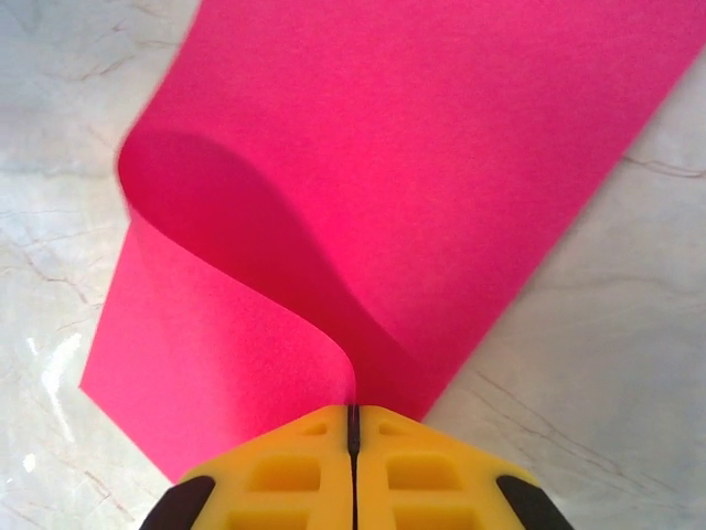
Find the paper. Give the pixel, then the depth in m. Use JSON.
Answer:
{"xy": [386, 144], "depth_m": 0.086}

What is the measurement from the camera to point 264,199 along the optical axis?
99 mm

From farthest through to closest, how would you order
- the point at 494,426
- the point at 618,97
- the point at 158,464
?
the point at 158,464 → the point at 494,426 → the point at 618,97

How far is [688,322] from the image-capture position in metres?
0.073

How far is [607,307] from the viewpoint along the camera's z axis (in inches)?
3.05

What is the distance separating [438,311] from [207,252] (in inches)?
2.26

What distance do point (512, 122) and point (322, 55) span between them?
0.040 m

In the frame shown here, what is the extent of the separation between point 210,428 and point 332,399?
0.041 m

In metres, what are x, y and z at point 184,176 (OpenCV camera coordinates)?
(-0.040, -0.022, 0.107)

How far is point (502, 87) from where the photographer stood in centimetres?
7.5

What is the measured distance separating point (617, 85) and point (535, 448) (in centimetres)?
6.9

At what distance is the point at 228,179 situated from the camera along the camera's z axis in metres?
0.102

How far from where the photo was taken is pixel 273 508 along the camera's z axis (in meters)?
0.058

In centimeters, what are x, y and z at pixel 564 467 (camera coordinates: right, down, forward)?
(4.3, 4.0, 8.5)

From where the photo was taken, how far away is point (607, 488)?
8.3 cm

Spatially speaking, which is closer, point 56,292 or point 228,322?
point 228,322

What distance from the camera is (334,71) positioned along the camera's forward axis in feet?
0.287

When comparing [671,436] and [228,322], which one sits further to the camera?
[228,322]
